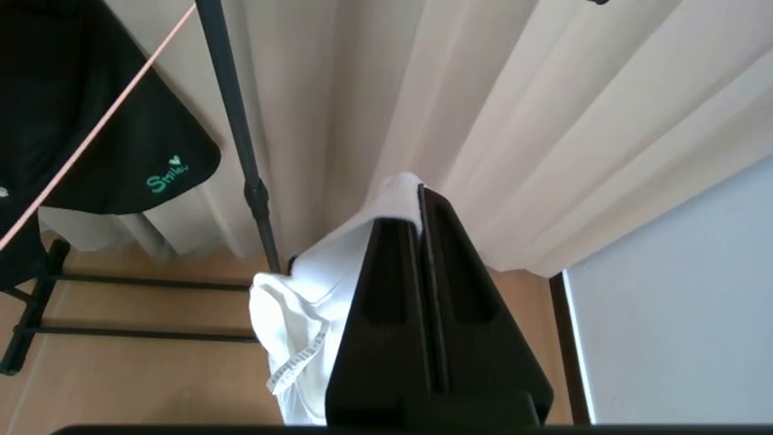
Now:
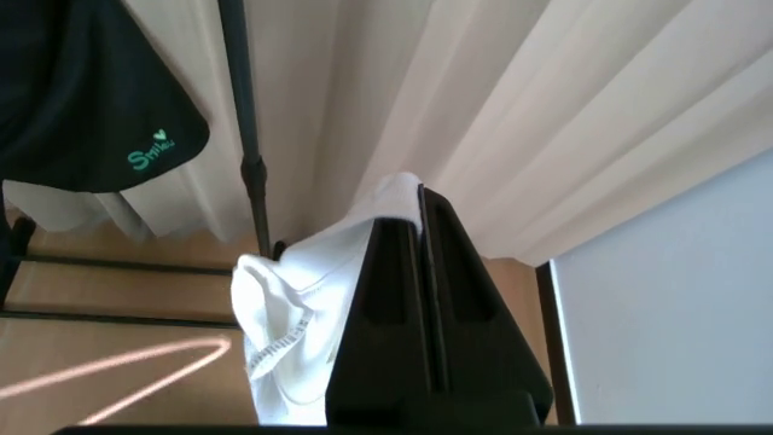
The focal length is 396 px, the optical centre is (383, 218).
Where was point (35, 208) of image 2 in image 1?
[69, 230]
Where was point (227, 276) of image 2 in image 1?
[245, 291]
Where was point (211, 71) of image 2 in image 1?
[221, 100]
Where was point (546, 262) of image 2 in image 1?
[559, 273]
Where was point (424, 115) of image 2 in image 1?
[422, 132]
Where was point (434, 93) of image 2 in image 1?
[429, 112]
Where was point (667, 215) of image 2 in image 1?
[675, 222]
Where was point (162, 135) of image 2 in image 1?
[177, 161]
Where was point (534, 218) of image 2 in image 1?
[541, 228]
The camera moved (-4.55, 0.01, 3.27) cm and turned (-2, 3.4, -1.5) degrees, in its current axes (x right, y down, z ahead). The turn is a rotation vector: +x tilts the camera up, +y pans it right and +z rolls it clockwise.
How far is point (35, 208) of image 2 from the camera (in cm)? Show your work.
In image 1: (69, 230)
Lens distortion: small
Corrected for the turn = (69, 230) rotated by (2, -3.4, 1.5) degrees = (29, 207)
Shift in x = 29 - 35 = -6 px, too small to triangulate
Depth by eye ≈ 105.6 cm
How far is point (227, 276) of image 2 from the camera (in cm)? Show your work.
In image 1: (245, 291)
Lens distortion: small
Corrected for the turn = (245, 291) rotated by (2, -3.4, 1.5) degrees = (217, 274)
Shift in x = 217 - 227 = -10 px
Pixels from centre = 217 - 383 = -166 px
Depth = (focal length · move right - pixels from centre · move ahead) / shift = (396 · (-4.55) - (-166) · 3.27) / (-10) = (-1801.8 - (-542.82)) / (-10) = -1258.98 / (-10) = 125.9 cm
